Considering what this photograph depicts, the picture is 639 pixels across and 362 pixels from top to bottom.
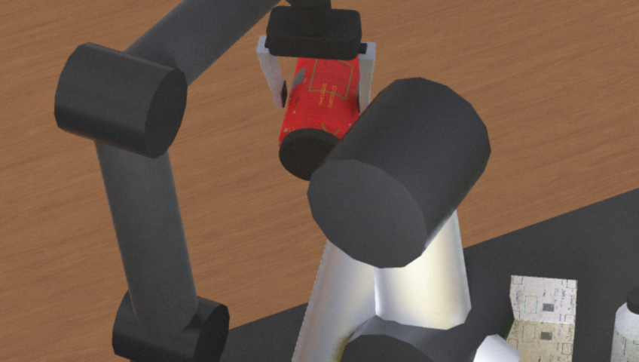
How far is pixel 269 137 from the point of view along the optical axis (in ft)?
12.88

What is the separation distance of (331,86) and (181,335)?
0.41m

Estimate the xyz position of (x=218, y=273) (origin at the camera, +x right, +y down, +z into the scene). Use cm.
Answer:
(-15.4, 14.0, 368.3)

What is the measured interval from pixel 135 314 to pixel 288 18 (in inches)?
16.00

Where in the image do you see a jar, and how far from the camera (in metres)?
(318, 112), 2.749 metres

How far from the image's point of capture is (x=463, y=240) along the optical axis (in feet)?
12.27

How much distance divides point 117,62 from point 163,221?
0.651 feet

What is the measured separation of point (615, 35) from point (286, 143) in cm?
150.2

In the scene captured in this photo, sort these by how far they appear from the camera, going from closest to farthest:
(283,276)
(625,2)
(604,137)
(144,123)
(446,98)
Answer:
(446,98)
(144,123)
(283,276)
(604,137)
(625,2)

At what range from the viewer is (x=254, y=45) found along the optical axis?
4110 mm

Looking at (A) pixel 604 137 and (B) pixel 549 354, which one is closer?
(B) pixel 549 354

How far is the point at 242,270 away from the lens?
368.8cm

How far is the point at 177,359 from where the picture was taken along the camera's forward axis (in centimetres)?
250.9

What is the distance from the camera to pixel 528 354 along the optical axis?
2.50 meters

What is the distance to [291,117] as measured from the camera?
9.058ft

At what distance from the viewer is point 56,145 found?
3.91m

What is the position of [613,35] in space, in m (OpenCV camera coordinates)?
(0.502, -0.249, 4.132)

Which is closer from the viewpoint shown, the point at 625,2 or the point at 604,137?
the point at 604,137
